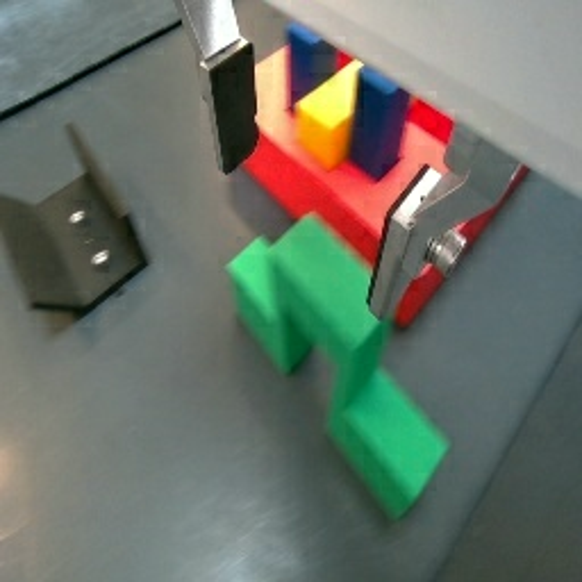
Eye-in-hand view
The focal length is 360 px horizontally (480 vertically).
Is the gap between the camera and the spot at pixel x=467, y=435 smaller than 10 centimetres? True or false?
false
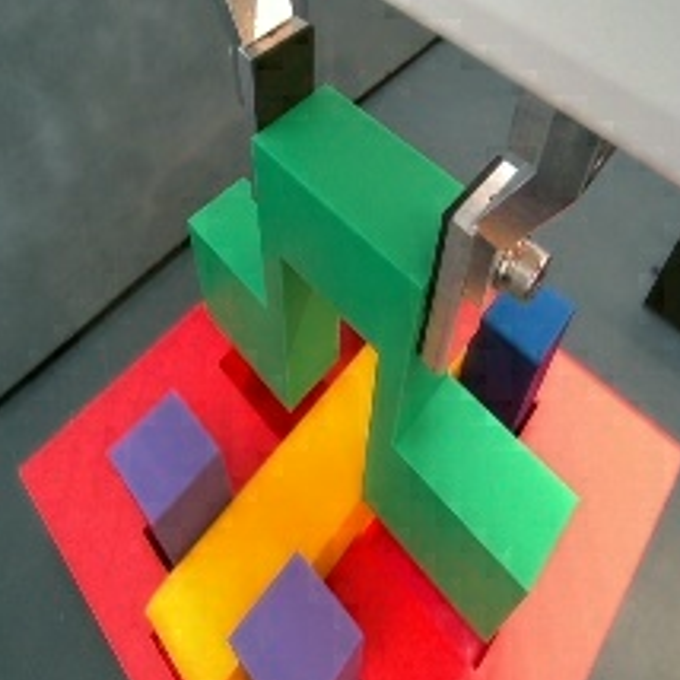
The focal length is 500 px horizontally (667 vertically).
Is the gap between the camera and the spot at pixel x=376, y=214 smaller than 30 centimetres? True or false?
true
